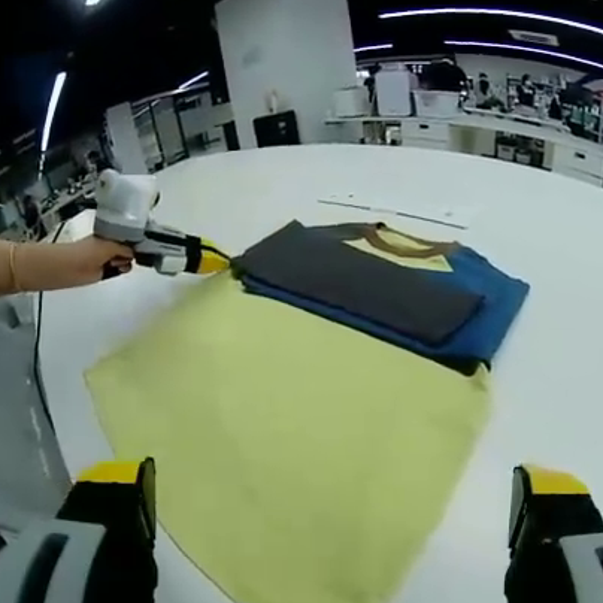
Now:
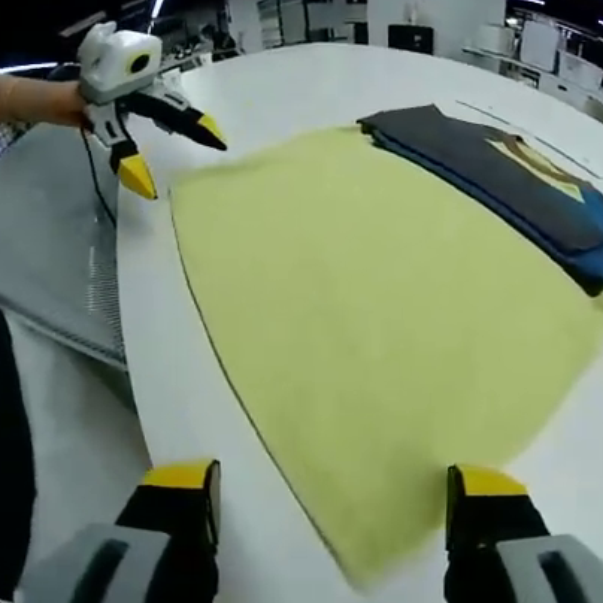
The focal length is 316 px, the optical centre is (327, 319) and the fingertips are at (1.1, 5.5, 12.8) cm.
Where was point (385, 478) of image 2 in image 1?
[320, 594]
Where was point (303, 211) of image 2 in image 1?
[198, 386]
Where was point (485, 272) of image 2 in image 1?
[358, 402]
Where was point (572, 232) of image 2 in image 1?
[438, 317]
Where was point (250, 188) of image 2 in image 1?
[150, 369]
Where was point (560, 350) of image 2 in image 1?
[440, 446]
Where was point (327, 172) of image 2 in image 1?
[210, 337]
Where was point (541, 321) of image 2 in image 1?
[417, 428]
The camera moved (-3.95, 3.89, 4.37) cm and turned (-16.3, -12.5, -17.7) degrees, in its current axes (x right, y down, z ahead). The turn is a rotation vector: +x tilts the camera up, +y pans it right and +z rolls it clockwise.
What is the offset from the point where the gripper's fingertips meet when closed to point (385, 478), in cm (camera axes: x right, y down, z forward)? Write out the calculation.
In image 1: (320, 594)
Lens distortion: too large to triangulate
Estimated depth ≈ 12.4 cm
Right of the camera ≈ 2.5 cm
Down from the camera ≈ 7.0 cm
Offset = (right, down, depth) - fingertips = (2.5, 7.0, 12.4) - (1.1, 5.5, 12.8) = (1.4, 1.5, -0.4) cm
If I closed now, would that point be between the fingertips? maybe
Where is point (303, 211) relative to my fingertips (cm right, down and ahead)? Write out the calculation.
In image 1: (198, 386)
Lens distortion: too large to triangulate
Estimated depth ≈ 23.6 cm
Right of the camera ≈ -1.8 cm
Down from the camera ≈ -8.4 cm
Offset = (right, down, depth) - fingertips = (-1.8, -8.4, 23.6) - (1.1, 5.5, 12.8) = (-2.9, -13.9, 10.8) cm
If I closed now, would that point be between the fingertips? no
